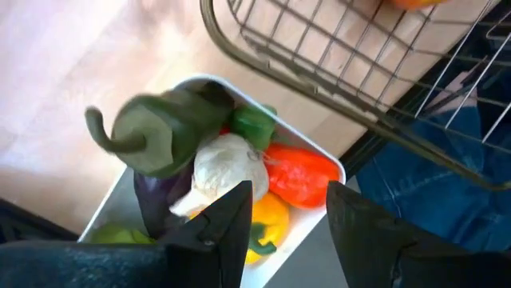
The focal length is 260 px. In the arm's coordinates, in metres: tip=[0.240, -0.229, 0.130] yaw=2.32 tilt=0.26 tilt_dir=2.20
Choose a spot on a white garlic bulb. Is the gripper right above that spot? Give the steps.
White garlic bulb: pixel (227, 163)
Where the gripper would land: (251, 146)
Gap right in the image: about -0.016 m
Gap up in the image: about -0.006 m
Image right, in the arm's axes = (cos(yaw), sin(yaw)) = (cos(2.32), sin(2.32)) = (-0.681, 0.732)
Image up, in the arm's axes = (-sin(yaw), cos(yaw)) = (-0.732, -0.681)
Move = gap right * image right + gap up * image up = -0.016 * (-0.681, 0.732) + (-0.006) * (-0.732, -0.681) = (0.015, -0.008) m
Goal = tip + move = (0.240, -0.229) + (0.015, -0.008) = (0.255, -0.237) m
Distance to move = sqrt(0.015^2 + (-0.008)^2) = 0.017 m
Lined up (within 0.02 m)? 0.017 < 0.02, so yes
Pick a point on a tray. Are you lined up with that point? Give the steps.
Tray: pixel (302, 238)
Where the gripper would land: (251, 146)
Gap right in the image: about 0.040 m
Gap up in the image: about -0.082 m
Image right, in the arm's axes = (cos(yaw), sin(yaw)) = (cos(2.32), sin(2.32)) = (-0.681, 0.732)
Image up, in the arm's axes = (-sin(yaw), cos(yaw)) = (-0.732, -0.681)
Move = gap right * image right + gap up * image up = 0.040 * (-0.681, 0.732) + (-0.082) * (-0.732, -0.681) = (0.033, 0.085) m
Goal = tip + move = (0.240, -0.229) + (0.033, 0.085) = (0.273, -0.144) m
Distance to move = sqrt(0.033^2 + 0.085^2) = 0.091 m
Lined up (within 0.02 m)? 0.091 >= 0.02, so no
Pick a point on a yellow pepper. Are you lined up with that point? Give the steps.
Yellow pepper: pixel (267, 224)
Where the gripper would land: (251, 146)
Gap right in the image: about 0.014 m
Gap up in the image: about -0.069 m
Image right, in the arm's axes = (cos(yaw), sin(yaw)) = (cos(2.32), sin(2.32)) = (-0.681, 0.732)
Image up, in the arm's axes = (-sin(yaw), cos(yaw)) = (-0.732, -0.681)
Move = gap right * image right + gap up * image up = 0.014 * (-0.681, 0.732) + (-0.069) * (-0.732, -0.681) = (0.041, 0.057) m
Goal = tip + move = (0.240, -0.229) + (0.041, 0.057) = (0.281, -0.172) m
Distance to move = sqrt(0.041^2 + 0.057^2) = 0.070 m
Lined up (within 0.02 m)? 0.070 >= 0.02, so no
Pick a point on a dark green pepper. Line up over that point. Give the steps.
Dark green pepper: pixel (164, 127)
Where the gripper would land: (251, 146)
Gap right in the image: about -0.045 m
Gap up in the image: about 0.028 m
Image right, in the arm's axes = (cos(yaw), sin(yaw)) = (cos(2.32), sin(2.32)) = (-0.681, 0.732)
Image up, in the arm's axes = (-sin(yaw), cos(yaw)) = (-0.732, -0.681)
Move = gap right * image right + gap up * image up = -0.045 * (-0.681, 0.732) + 0.028 * (-0.732, -0.681) = (0.010, -0.052) m
Goal = tip + move = (0.240, -0.229) + (0.010, -0.052) = (0.250, -0.281) m
Distance to move = sqrt(0.010^2 + (-0.052)^2) = 0.053 m
Lined up already (within 0.02 m)? 0.053 >= 0.02, so no
